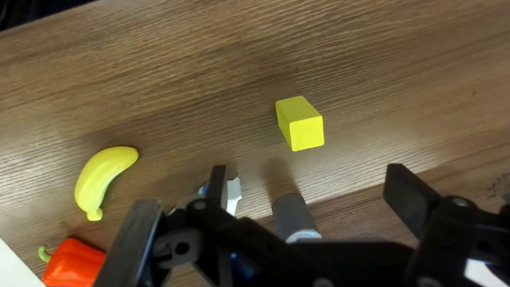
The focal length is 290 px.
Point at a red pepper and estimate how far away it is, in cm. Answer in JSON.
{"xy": [76, 263], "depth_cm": 32.3}
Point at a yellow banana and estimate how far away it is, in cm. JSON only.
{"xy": [102, 177], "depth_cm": 29.0}
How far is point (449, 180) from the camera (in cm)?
37.3
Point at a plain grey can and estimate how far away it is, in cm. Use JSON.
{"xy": [295, 217], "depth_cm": 32.1}
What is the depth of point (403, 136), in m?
0.34
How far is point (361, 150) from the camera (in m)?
0.34
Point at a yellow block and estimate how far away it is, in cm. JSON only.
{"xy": [301, 123], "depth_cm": 24.1}
